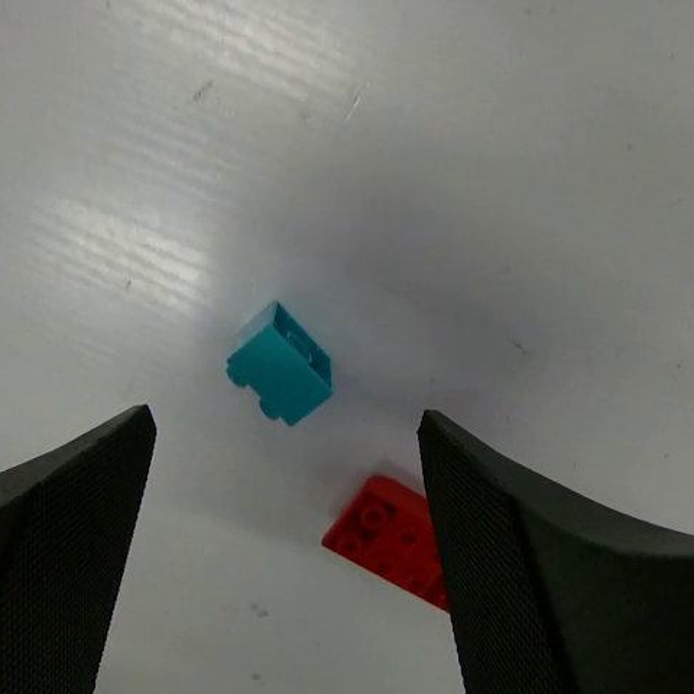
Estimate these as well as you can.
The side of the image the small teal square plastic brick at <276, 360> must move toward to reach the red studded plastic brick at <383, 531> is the right.
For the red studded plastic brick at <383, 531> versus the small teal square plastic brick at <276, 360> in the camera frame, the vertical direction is down.
